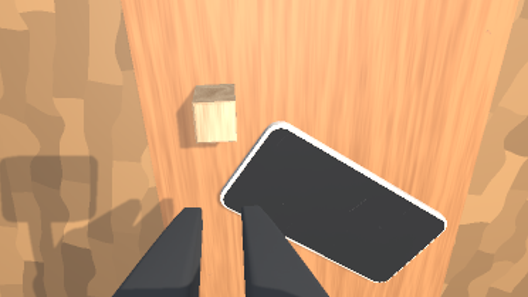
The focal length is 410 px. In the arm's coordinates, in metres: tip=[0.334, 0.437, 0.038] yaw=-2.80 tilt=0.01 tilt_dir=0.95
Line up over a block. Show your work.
Block: pixel (215, 112)
Going straight down, the gripper lands at: (224, 125)
Error right in the image ~ -0.005 m
Error up in the image ~ 0.008 m
Image right, in the arm's axes = (cos(yaw), sin(yaw)) = (cos(-2.80), sin(-2.80)) = (-0.942, -0.335)
Image up, in the arm's axes = (-sin(yaw), cos(yaw)) = (0.335, -0.942)
Move = error right * image right + error up * image up = -0.005 * (-0.942, -0.335) + 0.008 * (0.335, -0.942) = (0.007, -0.006) m
New position = tip + move = (0.334, 0.437) + (0.007, -0.006) = (0.341, 0.431) m
Distance to move = sqrt(0.007**2 + (-0.006)**2) = 0.009 m
Lined up before the move (within 0.02 m)? 0.009 < 0.02, so yes
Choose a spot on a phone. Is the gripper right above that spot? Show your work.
Phone: pixel (331, 203)
Going straight down, the gripper lands at: (224, 125)
Error right in the image ~ 0.074 m
Error up in the image ~ -0.075 m
Image right, in the arm's axes = (cos(yaw), sin(yaw)) = (cos(-2.80), sin(-2.80)) = (-0.942, -0.335)
Image up, in the arm's axes = (-sin(yaw), cos(yaw)) = (0.335, -0.942)
Move = error right * image right + error up * image up = 0.074 * (-0.942, -0.335) + (-0.075) * (0.335, -0.942) = (-0.095, 0.046) m
New position = tip + move = (0.334, 0.437) + (-0.095, 0.046) = (0.239, 0.483) m
Distance to move = sqrt((-0.095)**2 + 0.046**2) = 0.106 m
Lined up (within 0.02 m)? 0.106 >= 0.02, so no
